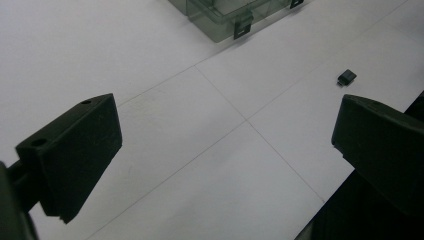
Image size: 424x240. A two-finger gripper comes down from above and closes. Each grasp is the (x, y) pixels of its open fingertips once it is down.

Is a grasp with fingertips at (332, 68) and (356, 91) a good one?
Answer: Yes

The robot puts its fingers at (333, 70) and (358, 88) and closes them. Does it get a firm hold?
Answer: Yes

